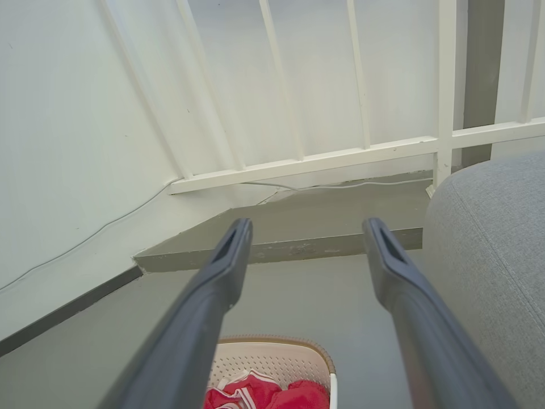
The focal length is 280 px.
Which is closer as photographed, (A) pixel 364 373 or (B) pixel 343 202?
(A) pixel 364 373

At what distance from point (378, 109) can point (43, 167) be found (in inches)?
39.21

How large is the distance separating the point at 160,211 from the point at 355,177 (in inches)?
27.91

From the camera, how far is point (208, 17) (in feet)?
2.818

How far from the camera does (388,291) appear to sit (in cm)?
8.2

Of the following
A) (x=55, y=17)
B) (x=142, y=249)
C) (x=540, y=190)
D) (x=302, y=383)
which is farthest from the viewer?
(x=142, y=249)

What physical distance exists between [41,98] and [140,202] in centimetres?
37.7

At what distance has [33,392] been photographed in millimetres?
707

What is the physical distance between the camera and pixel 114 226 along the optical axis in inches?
36.54

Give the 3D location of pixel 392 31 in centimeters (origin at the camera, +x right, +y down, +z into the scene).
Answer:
(34.5, -49.8, 75.4)

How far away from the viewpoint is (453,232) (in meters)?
0.362

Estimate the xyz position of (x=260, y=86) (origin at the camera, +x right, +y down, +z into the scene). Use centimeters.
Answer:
(-3.8, -39.5, 92.5)

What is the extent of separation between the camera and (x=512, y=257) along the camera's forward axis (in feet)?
0.863

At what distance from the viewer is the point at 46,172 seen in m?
0.799

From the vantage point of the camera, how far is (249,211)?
3.500 feet

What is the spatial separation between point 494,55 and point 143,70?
1.032 metres

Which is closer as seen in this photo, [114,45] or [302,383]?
[302,383]
